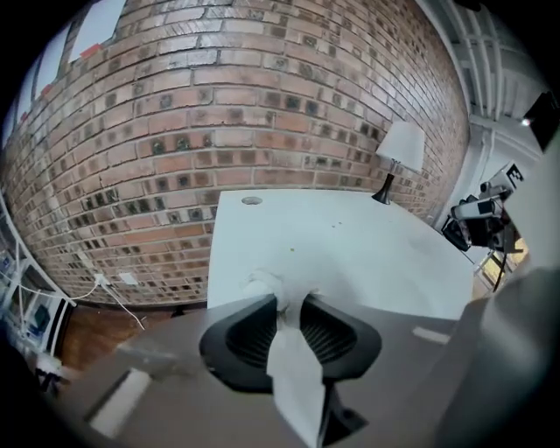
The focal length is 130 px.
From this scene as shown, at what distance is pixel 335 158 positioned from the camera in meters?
0.471

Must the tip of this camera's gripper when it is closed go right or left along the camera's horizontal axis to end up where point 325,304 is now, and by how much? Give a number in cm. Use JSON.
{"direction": "right", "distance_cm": 2.2}

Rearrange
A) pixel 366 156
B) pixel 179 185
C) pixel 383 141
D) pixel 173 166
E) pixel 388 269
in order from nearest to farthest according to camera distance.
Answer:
pixel 388 269 → pixel 173 166 → pixel 179 185 → pixel 383 141 → pixel 366 156

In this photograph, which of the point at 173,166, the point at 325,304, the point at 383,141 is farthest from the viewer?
the point at 383,141

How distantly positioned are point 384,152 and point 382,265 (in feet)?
1.557

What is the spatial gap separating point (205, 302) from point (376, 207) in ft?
3.517

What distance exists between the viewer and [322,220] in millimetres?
318

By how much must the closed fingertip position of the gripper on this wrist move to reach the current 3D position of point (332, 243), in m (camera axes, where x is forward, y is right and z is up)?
(0.140, 0.087, 0.024)

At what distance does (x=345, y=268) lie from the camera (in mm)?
201

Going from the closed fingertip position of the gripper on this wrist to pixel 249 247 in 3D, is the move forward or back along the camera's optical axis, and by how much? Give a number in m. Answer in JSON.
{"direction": "forward", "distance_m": 0.108}

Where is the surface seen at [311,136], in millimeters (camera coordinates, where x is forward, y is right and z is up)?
(396, 94, 316)

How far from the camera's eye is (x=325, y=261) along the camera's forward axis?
0.690ft

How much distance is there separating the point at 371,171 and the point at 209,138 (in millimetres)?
704

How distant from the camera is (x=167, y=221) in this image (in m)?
0.391

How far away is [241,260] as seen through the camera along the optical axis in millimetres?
193

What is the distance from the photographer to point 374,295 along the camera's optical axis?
0.161 metres

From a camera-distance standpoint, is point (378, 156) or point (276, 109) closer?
point (276, 109)

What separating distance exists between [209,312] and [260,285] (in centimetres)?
4.8

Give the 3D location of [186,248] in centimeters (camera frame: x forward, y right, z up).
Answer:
(47.8, -40.5, -8.1)

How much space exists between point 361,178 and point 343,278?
0.584m

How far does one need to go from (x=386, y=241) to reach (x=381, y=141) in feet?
1.762

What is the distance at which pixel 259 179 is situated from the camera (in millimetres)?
432

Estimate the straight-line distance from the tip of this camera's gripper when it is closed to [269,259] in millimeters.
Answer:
97

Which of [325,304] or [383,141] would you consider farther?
[383,141]

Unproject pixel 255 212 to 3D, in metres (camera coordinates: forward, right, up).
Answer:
(0.314, -0.069, 0.040)

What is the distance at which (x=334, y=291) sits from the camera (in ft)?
0.541

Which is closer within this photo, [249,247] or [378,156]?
[249,247]
